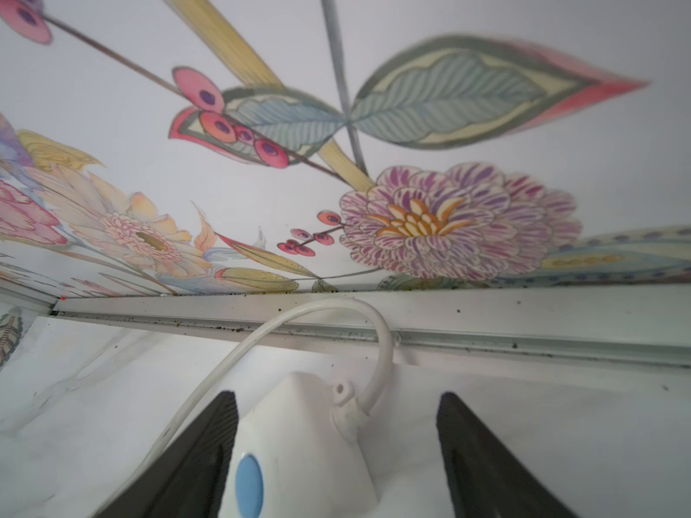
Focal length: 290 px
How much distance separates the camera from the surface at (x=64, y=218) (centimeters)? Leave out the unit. 19.8
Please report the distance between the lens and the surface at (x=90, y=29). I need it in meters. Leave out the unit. 0.081
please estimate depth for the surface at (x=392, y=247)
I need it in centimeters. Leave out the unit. 14.2
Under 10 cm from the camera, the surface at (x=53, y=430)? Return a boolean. False
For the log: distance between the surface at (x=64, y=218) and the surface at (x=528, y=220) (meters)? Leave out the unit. 0.281
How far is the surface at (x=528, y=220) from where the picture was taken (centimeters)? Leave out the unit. 10.8
